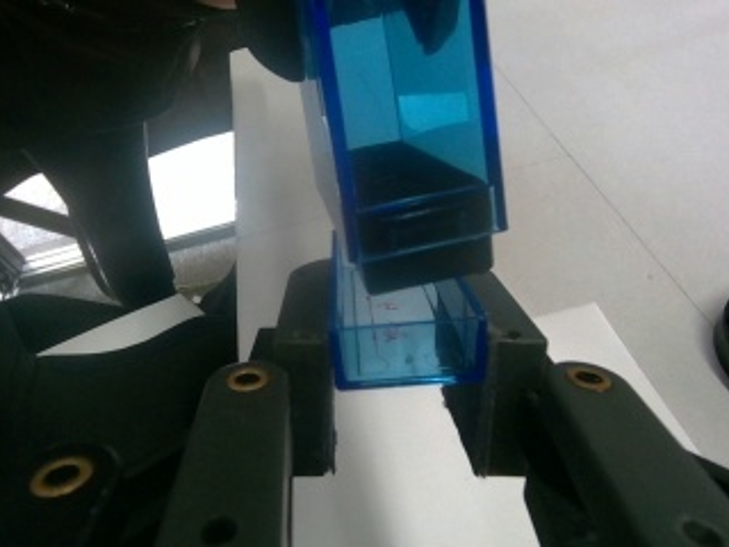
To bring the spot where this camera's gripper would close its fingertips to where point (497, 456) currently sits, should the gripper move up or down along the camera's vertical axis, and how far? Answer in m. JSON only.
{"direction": "down", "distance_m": 0.023}

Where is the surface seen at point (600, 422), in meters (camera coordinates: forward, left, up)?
(0.063, -0.029, -0.019)

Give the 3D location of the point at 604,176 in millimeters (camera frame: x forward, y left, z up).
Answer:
(271, -129, 52)

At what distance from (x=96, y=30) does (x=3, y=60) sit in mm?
61

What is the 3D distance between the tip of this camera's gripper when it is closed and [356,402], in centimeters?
10.6

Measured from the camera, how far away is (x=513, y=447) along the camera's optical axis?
8.0cm

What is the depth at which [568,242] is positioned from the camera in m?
0.25

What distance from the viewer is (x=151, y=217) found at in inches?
16.93

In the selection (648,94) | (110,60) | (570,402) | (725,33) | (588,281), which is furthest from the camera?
(725,33)

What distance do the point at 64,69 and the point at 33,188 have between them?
48.32 inches

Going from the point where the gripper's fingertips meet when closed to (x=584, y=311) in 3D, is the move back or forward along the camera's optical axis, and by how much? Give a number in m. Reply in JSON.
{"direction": "forward", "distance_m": 0.106}

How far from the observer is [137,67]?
0.26m

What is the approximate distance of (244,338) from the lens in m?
0.24

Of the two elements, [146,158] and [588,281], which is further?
[146,158]

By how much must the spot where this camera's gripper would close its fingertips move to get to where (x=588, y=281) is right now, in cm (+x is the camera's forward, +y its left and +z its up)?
(11.6, -9.8, 0.3)

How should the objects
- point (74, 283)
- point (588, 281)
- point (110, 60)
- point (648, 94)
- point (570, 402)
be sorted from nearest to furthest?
point (570, 402) < point (588, 281) < point (110, 60) < point (648, 94) < point (74, 283)

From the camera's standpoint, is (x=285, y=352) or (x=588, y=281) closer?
(x=285, y=352)

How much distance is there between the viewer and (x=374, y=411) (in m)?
0.20

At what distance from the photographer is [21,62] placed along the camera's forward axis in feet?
0.83

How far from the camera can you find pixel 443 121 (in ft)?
0.25

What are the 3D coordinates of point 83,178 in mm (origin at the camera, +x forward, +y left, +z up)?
(371, 217, 73)

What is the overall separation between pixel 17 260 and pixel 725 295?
1547 millimetres

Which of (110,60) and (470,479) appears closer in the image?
(470,479)

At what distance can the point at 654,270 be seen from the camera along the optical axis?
22.7 cm

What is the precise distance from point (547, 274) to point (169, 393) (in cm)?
18.9

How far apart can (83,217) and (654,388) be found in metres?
0.41

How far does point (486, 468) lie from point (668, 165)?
0.25 m
